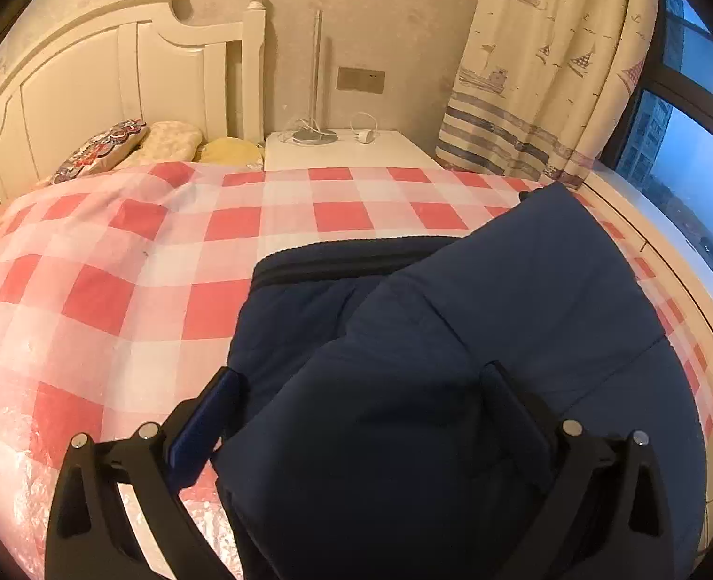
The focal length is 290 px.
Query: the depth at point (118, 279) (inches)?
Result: 7.3 inches, roughly.
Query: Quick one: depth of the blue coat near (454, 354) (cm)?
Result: Approximately 11.5 centimetres.
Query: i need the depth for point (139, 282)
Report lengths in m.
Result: It's 0.201 metres away.
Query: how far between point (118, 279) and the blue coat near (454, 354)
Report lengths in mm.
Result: Around 258 millimetres, point to point.
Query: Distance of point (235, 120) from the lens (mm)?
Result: I'd estimate 823 millimetres.
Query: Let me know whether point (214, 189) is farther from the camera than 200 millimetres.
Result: Yes.
